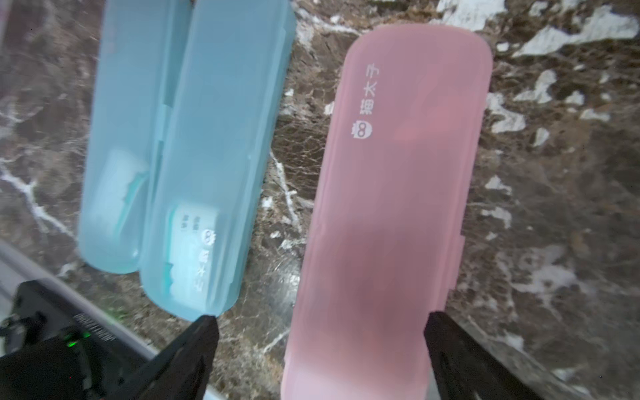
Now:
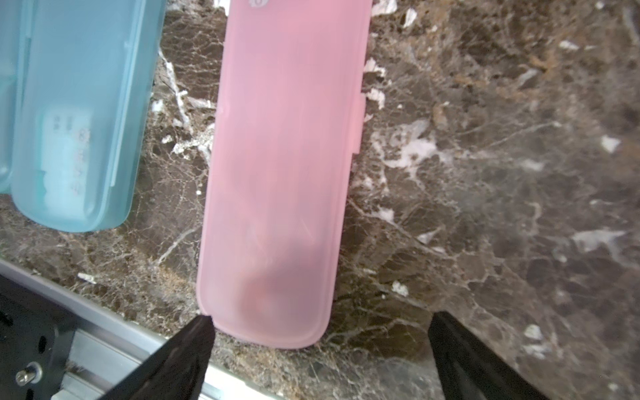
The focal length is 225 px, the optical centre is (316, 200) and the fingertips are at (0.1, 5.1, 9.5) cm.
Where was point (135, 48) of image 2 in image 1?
[256, 159]
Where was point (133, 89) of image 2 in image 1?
[251, 193]
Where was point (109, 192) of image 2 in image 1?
[228, 288]
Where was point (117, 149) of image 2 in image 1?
[236, 249]
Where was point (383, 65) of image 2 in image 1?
[509, 184]
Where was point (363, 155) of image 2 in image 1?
[486, 274]
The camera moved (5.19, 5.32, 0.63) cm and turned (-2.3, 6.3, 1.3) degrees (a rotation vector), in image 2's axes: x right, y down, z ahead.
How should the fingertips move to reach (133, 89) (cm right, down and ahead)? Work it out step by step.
In image 1: (251, 193)
Lens distortion: small
Corrected for the turn = (251, 193) rotated by (2.3, -6.3, -1.3) degrees = (223, 185)
Shift in y = 185 - 89 = 96 px
Pixels from centre = 185 - 200 = -15 px
Depth = (focal length * move down - pixels from centre * move ahead) / shift = (225 * 5.32 - (-15) * 0.63) / 96 = (1197 - (-9.45)) / 96 = 1206.45 / 96 = 12.6 cm
Right of the camera ~ -10.3 cm
Down from the camera ~ -5.8 cm
From the fingertips = (right, down, depth) - fingertips = (-10.3, -5.8, 12.6) - (0.1, 5.1, 9.5) = (-10.4, -10.9, 3.1) cm
Is that point where the fingertips would close? no
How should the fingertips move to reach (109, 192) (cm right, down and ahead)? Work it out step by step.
In image 1: (228, 288)
Lens distortion: small
Corrected for the turn = (228, 288) rotated by (2.3, -6.3, -1.3) degrees = (202, 284)
Shift in x = 202 - 109 = 93 px
Pixels from centre = 202 - 316 = -114 px
Depth = (focal length * move right - pixels from centre * move ahead) / shift = (225 * 5.19 - (-114) * 0.63) / 93 = (1167.75 - (-71.82)) / 93 = 1239.57 / 93 = 13.3 cm
Right of the camera = (x - centre x) * depth / focal length = (109 - 316) * 13.3 / 225 = -12.2 cm
Down from the camera = (y - centre y) * depth / focal length = (192 - 200) * 13.3 / 225 = -0.5 cm
From the fingertips = (right, down, depth) - fingertips = (-12.2, -0.5, 13.3) - (0.1, 5.1, 9.5) = (-12.3, -5.6, 3.8) cm
Is that point where the fingertips would close? no
